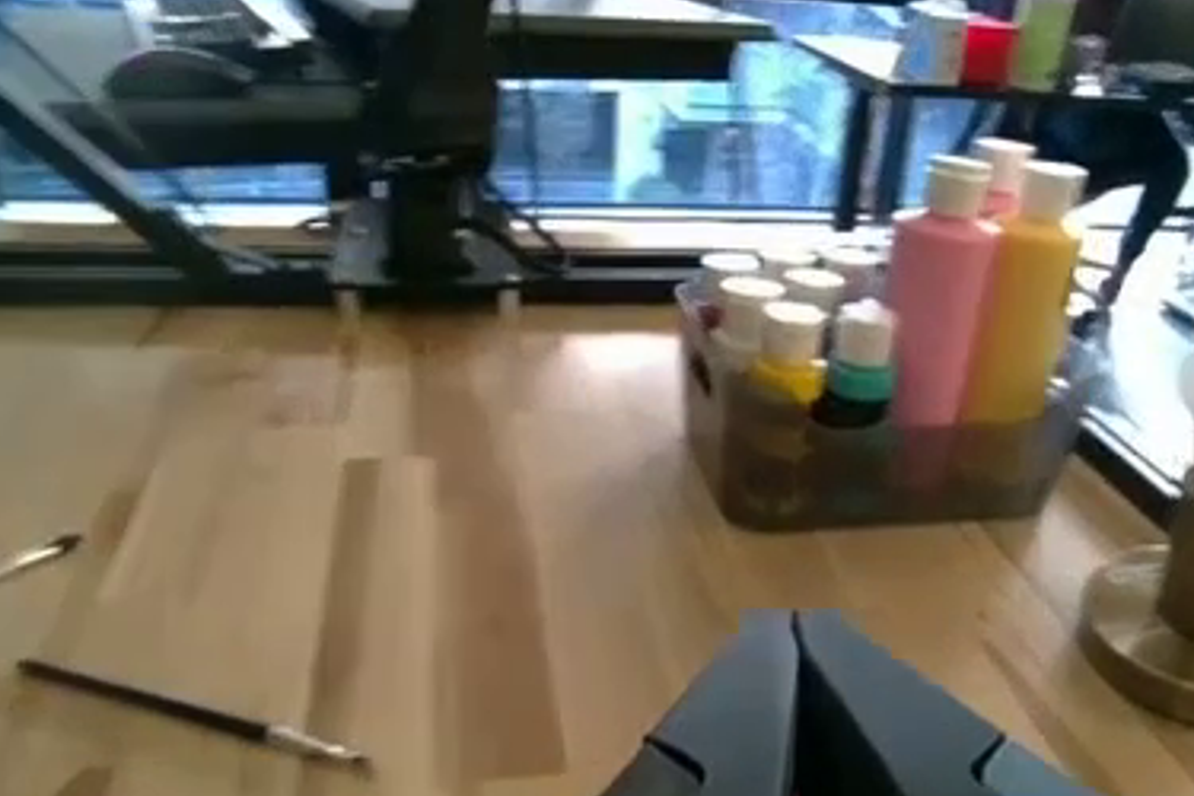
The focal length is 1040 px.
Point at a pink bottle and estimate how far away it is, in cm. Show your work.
Location: (937, 265)
Edge pixels: (906, 425), (961, 160)
Size in the image = √((961 − 906)² + (425 − 160)²) = 271 px
Physical size ≈ 12.6 cm
Depth = focal length × physical size / size in the image = 1040 × 12.6 / 271 = 48.4 cm
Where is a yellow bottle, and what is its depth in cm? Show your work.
Location: (1023, 329)
Edge pixels: (1003, 423), (1059, 164)
Size in the image = √((1059 − 1003)² + (423 − 164)²) = 265 px
Physical size ≈ 12.6 cm
Depth = focal length × physical size / size in the image = 1040 × 12.6 / 265 = 49.4 cm
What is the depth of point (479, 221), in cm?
73.9
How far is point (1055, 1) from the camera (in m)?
2.238
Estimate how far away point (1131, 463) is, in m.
0.558
